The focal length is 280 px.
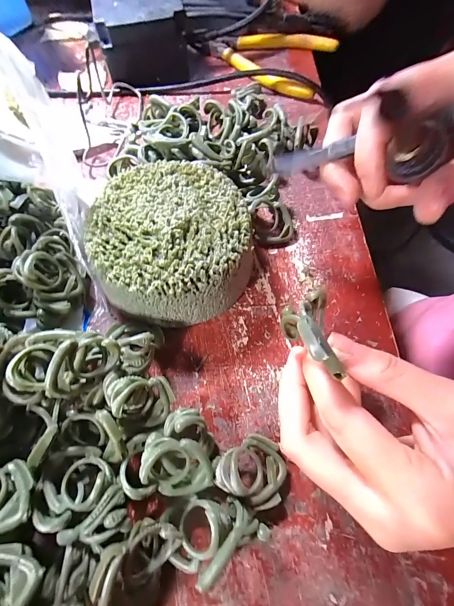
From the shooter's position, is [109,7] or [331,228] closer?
[331,228]

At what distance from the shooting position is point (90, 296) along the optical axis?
0.633 ft

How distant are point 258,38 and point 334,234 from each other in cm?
25.2

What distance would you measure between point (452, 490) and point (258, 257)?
16.3cm

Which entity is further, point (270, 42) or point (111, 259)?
point (270, 42)

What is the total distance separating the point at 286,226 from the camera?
0.215 metres

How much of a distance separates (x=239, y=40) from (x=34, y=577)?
1.487 ft

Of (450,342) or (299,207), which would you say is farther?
(450,342)

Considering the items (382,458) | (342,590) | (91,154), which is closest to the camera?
(382,458)

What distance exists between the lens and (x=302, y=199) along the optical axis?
238 mm

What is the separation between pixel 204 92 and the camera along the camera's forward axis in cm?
29.7

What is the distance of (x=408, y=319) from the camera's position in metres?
0.331

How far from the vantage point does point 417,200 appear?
139 millimetres

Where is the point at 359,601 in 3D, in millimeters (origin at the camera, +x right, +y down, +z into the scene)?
(63, 144, 124)

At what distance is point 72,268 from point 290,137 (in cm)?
20.0

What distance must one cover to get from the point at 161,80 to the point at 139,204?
0.679 ft

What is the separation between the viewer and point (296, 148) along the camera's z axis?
23.3 cm

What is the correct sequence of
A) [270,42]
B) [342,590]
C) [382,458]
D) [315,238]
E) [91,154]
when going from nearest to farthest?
[382,458] < [342,590] < [315,238] < [91,154] < [270,42]

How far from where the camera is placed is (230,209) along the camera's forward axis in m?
0.176

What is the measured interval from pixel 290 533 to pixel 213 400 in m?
0.078

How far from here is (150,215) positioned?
168 millimetres

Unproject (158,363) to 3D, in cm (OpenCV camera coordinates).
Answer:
(-4.5, 4.0, 17.4)

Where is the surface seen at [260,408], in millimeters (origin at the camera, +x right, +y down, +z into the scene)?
(20, 65, 163)
